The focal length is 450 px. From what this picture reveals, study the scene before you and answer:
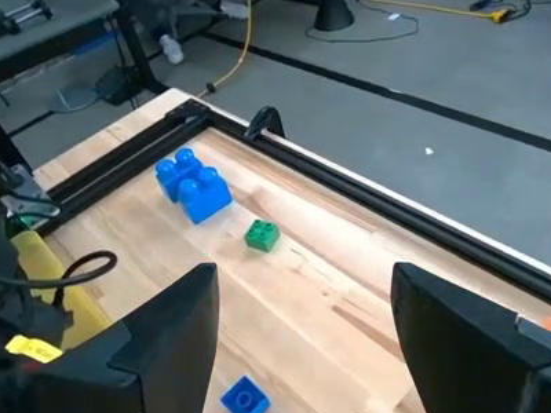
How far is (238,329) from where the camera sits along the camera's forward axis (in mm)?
490

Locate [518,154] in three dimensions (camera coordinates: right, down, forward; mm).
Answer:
(1000, -213, 1841)

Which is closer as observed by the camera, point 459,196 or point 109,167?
point 109,167

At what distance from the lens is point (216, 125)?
78.0 centimetres

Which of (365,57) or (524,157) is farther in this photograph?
(365,57)

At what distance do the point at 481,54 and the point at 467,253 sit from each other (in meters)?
2.326

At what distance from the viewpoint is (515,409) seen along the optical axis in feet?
0.204

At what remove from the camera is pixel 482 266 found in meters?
0.490

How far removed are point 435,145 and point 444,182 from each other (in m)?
0.244

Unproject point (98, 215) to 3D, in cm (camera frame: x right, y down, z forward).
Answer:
(-26.9, 1.4, 67.4)

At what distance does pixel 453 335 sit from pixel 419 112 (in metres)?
2.253

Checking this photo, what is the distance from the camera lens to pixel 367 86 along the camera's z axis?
2.421 metres

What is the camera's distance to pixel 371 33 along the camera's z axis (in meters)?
2.859

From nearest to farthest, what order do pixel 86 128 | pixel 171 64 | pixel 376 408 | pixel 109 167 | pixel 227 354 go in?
pixel 376 408 < pixel 227 354 < pixel 109 167 < pixel 86 128 < pixel 171 64

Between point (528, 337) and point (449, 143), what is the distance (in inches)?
80.98

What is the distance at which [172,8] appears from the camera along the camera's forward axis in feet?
10.111

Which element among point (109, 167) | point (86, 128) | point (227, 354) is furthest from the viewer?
point (86, 128)

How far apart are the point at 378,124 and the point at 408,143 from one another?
0.209m

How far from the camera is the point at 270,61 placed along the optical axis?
9.318 feet

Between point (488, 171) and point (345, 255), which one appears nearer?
point (345, 255)

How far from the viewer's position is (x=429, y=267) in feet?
1.650

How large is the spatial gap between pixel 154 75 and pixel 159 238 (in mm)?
2625

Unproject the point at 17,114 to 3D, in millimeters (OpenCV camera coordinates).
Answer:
(-1673, -593, 2846)
